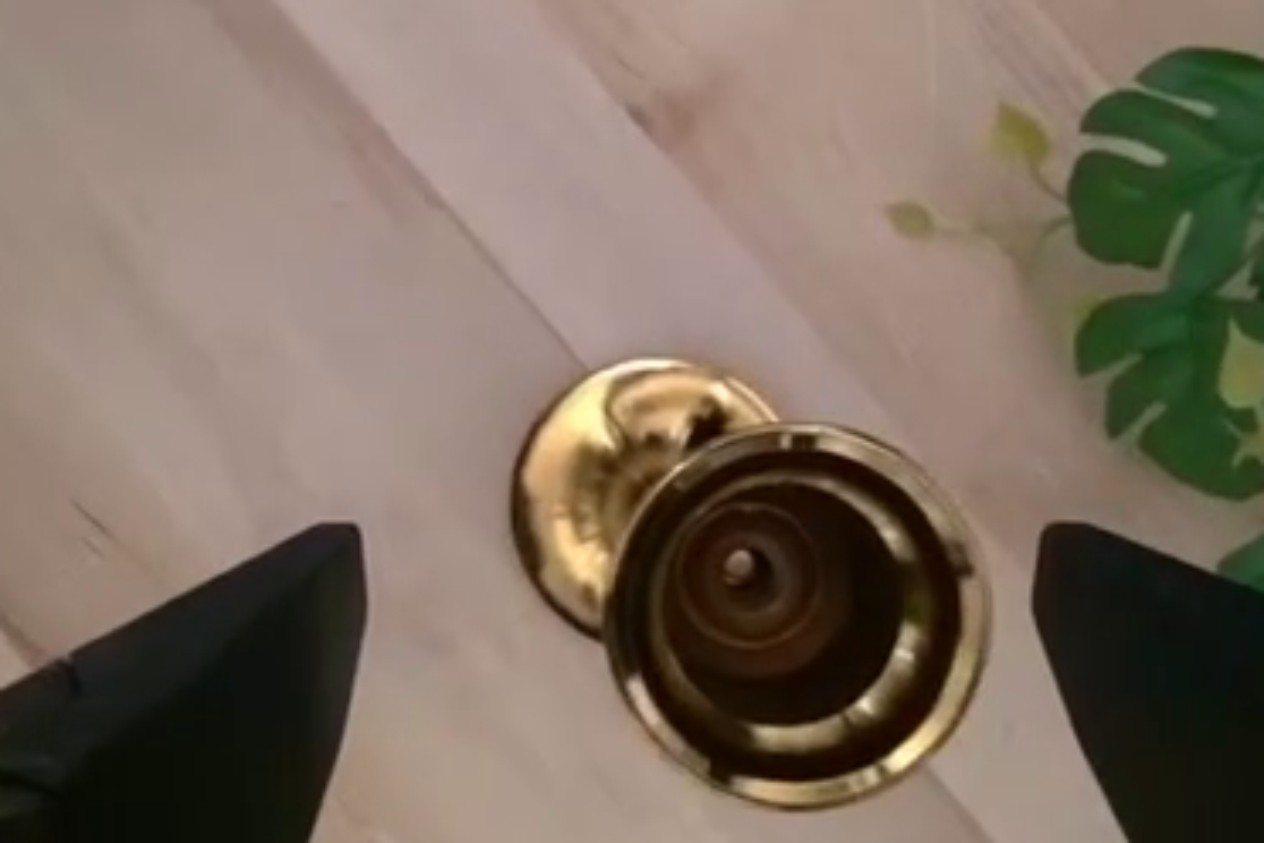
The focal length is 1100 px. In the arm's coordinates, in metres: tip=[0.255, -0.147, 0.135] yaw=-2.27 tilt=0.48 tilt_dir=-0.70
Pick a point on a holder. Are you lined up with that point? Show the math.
Holder: at (790, 603)
Going straight down, the gripper lands at: (712, 583)
Error right in the picture ≈ 0.008 m
Error up in the picture ≈ -0.002 m
Picture right, in the arm's axes = (cos(yaw), sin(yaw)) = (cos(-2.27), sin(-2.27)) = (-0.644, -0.765)
Picture up, in the arm's axes = (-sin(yaw), cos(yaw)) = (0.765, -0.644)
Move = error right × picture right + error up × picture up = 0.008 × (-0.644, -0.765) + (-0.002) × (0.765, -0.644) = (-0.007, -0.005) m
Target = tip + move = (0.255, -0.147) + (-0.007, -0.005) = (0.248, -0.152) m
Length of the move = √((-0.007)² + (-0.005)²) = 0.009 m
Lined up (within 0.02 m)? 0.009 < 0.02, so yes
